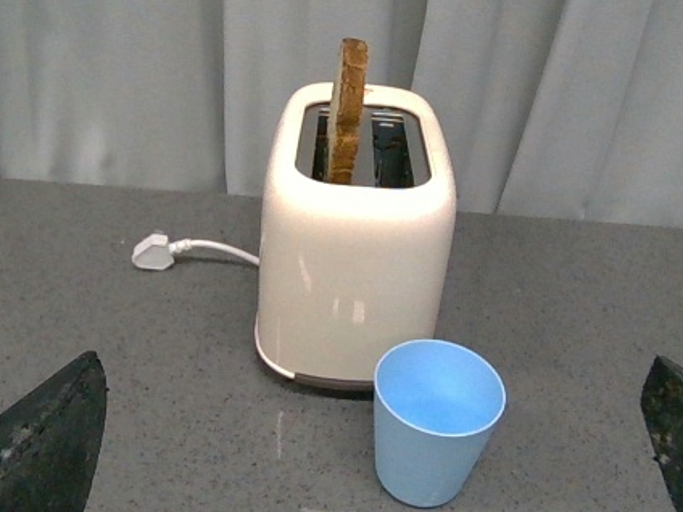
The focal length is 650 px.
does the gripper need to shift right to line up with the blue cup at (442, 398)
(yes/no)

yes

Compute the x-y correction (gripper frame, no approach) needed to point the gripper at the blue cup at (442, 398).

right 7.8 cm and down 22.7 cm

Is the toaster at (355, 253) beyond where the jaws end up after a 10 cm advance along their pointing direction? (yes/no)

yes

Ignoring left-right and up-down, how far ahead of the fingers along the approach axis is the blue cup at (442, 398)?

24.5 cm

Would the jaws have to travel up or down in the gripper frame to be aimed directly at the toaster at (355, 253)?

down

